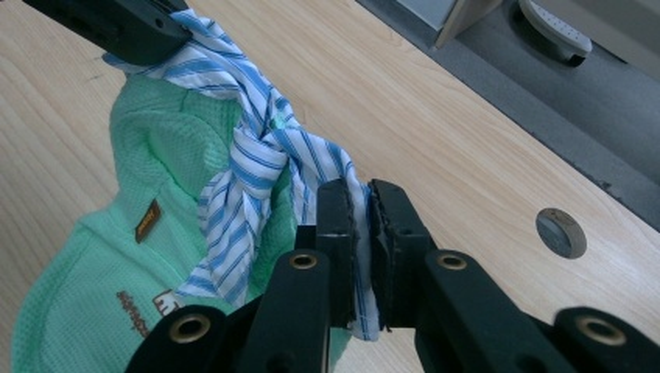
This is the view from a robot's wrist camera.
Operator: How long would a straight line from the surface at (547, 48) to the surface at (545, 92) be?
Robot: 11.1 inches.
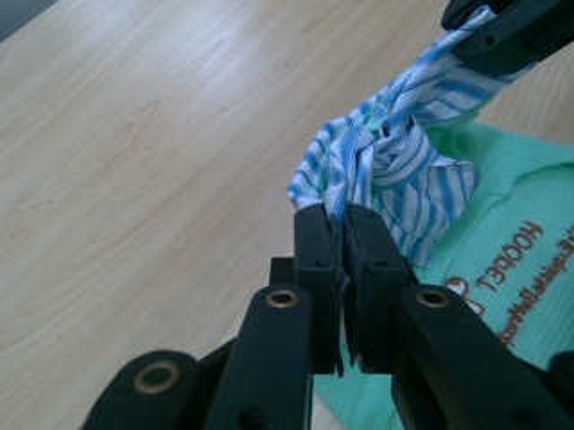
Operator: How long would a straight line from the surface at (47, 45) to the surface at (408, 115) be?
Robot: 13.1 inches.
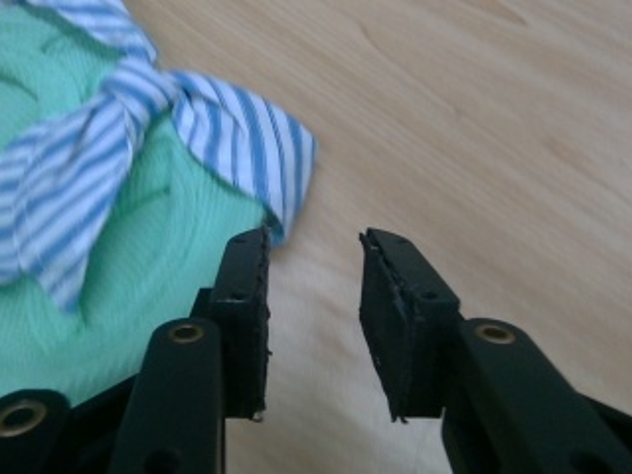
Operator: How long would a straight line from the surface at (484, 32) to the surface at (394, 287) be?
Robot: 6.3 inches.
